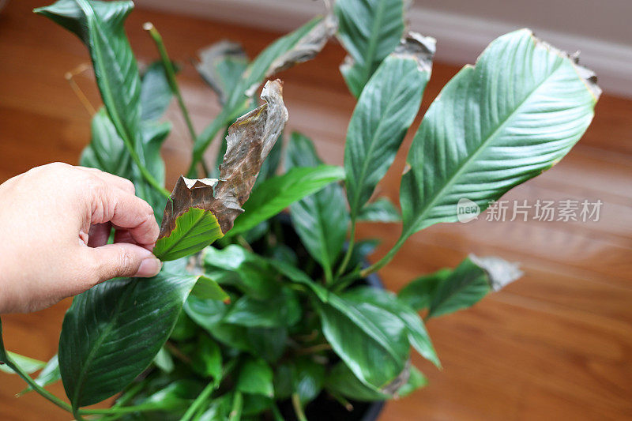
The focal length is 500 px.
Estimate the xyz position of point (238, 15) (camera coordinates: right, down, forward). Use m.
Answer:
(-0.20, -0.50, 1.28)

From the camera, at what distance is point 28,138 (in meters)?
1.09

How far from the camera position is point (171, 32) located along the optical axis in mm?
1278

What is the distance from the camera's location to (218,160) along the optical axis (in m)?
0.67

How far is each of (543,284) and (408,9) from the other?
2.00 feet

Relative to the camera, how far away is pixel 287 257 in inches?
28.6

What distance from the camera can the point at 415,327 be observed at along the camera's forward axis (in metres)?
0.59

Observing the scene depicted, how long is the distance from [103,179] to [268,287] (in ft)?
0.84

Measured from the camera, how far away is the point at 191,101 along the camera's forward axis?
116 cm

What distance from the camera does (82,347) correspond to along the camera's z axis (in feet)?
1.43

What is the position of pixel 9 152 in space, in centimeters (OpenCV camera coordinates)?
(-65, -12, 107)

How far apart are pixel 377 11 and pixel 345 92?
57cm

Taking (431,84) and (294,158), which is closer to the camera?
(294,158)

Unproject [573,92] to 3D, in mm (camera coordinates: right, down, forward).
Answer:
(223, -103, 435)

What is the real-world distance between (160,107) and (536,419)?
0.79 m

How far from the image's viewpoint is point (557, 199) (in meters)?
1.02

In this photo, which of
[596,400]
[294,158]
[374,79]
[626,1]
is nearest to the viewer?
[374,79]

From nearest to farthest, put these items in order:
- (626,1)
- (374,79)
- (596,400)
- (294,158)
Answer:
(374,79) → (294,158) → (596,400) → (626,1)

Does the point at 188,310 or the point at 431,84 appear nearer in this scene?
the point at 188,310

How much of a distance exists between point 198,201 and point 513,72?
299 mm

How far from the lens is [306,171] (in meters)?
0.54

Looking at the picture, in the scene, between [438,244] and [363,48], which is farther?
[438,244]

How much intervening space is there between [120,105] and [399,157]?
660mm
